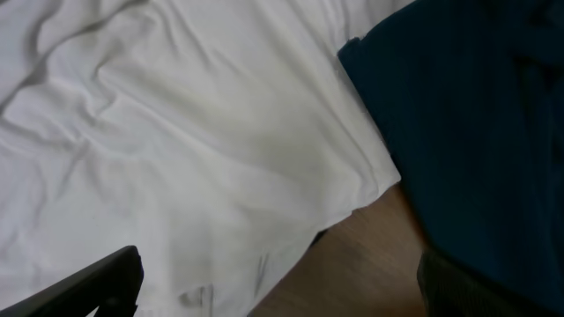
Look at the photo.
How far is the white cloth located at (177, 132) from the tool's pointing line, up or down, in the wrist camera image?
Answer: 0.7 cm up
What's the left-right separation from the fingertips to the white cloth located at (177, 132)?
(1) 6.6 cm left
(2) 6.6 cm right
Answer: (1)
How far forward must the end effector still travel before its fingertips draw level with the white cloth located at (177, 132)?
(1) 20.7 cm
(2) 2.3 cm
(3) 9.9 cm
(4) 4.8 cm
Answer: (3)
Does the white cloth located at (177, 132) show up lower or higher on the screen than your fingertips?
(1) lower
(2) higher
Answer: (2)
